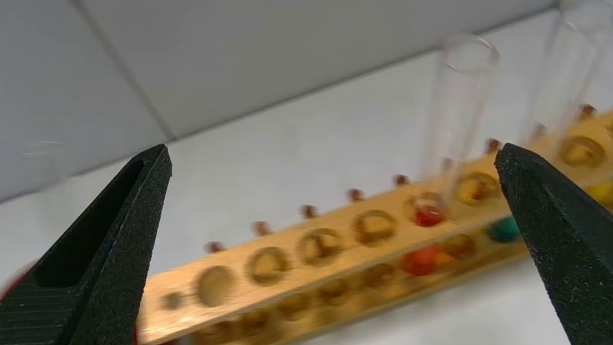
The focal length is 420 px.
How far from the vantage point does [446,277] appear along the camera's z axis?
274 mm

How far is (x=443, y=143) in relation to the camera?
172 mm

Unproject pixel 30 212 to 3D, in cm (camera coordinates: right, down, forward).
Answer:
(-26.3, 3.8, 39.6)

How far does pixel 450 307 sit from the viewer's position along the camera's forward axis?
27.4 centimetres

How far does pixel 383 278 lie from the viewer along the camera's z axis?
0.28m

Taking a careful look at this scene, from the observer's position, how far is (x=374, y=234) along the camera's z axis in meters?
0.22

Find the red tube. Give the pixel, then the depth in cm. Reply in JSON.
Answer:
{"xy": [458, 108], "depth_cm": 15.3}

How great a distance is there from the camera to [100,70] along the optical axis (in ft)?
1.09

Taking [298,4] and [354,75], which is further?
[354,75]

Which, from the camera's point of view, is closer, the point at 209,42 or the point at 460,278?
the point at 460,278

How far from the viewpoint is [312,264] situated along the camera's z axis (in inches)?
8.54

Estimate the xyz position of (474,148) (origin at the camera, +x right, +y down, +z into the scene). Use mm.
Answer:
(134, -19, 337)

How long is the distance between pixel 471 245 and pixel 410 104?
0.15 metres

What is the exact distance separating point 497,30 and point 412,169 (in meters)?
0.18

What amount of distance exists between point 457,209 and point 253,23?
21.7cm

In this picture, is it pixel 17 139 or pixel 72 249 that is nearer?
pixel 72 249

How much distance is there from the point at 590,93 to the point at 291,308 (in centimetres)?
29.7

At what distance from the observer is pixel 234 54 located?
13.85 inches
